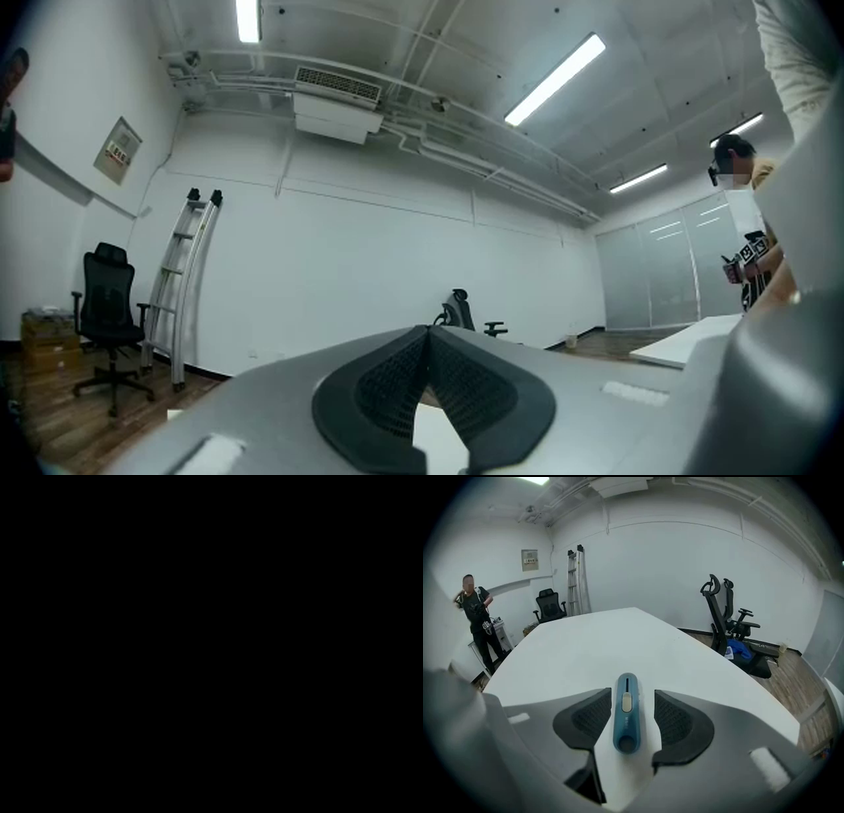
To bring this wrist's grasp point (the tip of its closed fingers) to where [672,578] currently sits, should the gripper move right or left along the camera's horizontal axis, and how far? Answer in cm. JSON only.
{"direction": "right", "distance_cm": 371.7}

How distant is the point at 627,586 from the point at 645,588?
5.739 ft

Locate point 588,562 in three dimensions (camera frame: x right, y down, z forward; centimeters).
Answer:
(-396.7, -853.9, 831.9)

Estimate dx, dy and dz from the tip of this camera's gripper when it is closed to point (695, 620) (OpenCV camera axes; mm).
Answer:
(6336, -2418, 8311)

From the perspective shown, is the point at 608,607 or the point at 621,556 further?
the point at 608,607

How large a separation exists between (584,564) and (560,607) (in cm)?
528.6

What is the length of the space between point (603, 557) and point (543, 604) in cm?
744.8

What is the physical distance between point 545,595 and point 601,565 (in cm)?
626.5

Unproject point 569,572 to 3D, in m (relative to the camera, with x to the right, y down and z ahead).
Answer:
(-6.308, -8.044, 8.801)

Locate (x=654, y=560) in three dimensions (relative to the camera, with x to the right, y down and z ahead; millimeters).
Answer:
(2214, -7155, 6836)

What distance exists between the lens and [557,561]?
873.7cm

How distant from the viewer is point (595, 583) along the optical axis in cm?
938.4

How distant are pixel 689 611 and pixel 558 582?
15424 mm

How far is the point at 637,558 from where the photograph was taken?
715.5 centimetres

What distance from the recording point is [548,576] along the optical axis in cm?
933.5

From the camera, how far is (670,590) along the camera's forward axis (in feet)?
25.63

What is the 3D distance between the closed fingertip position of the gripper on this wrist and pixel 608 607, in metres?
11.36

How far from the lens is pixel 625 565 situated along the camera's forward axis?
7.76m

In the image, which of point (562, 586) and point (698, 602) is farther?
point (562, 586)

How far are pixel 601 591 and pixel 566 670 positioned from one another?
10775mm

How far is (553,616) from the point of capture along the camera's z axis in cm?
826.9

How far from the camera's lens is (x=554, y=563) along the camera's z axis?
8.98 m

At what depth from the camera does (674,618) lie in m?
9.03
